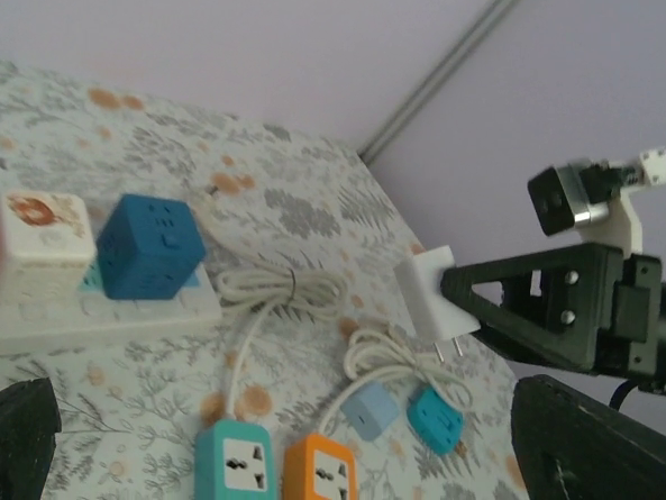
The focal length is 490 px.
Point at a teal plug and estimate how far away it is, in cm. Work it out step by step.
Location: (436, 419)
Edge pixels: (410, 399), (458, 443)
Span in the image = sqrt((458 - 410)**2 + (443 - 399)**2) = 65 px
Physical span ~ 6.6 cm
Depth = focal length * physical span / span in the image = 490 * 6.6 / 65 = 49.8 cm
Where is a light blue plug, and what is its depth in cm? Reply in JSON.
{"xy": [372, 410], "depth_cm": 45.5}
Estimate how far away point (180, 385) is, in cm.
39.0
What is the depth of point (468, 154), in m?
0.83
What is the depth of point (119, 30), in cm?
56.9
